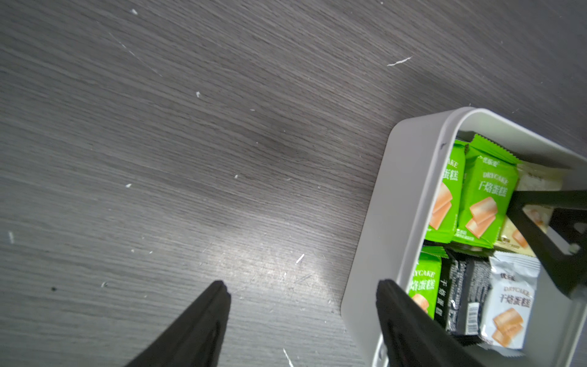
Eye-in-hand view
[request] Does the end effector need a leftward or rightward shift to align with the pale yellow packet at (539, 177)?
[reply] right
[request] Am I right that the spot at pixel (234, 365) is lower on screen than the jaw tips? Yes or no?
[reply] yes
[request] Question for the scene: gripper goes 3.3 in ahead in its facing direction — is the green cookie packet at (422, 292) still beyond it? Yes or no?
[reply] no
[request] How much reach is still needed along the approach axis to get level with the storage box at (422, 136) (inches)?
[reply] 3 in
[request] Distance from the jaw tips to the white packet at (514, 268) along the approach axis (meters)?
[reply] 0.07 m
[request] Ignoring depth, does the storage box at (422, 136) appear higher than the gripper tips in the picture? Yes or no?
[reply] yes
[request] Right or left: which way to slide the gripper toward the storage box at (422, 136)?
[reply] right
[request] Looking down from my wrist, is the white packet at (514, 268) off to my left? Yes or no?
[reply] no
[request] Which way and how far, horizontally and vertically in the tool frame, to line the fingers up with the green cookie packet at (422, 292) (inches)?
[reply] 4 in to the right, 2 in down
